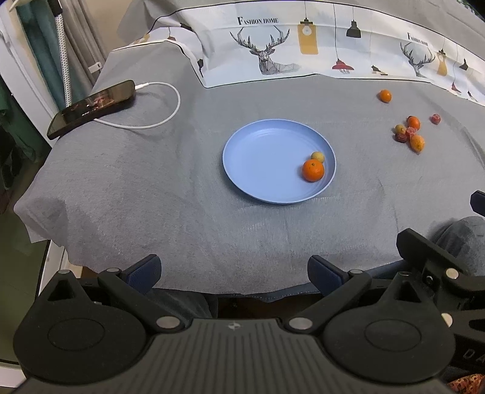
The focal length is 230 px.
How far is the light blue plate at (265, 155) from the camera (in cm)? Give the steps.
Physical size ≈ 20.1 cm
Opposite edges: (222, 161), (336, 161)
Size in the image = 336 − 222 = 114 px
Depth = focal length × physical size ÷ size in the image = 230 × 20.1 ÷ 114 = 40.6 cm
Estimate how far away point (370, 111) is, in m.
0.47
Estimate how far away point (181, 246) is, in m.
0.29
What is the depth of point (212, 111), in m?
0.50
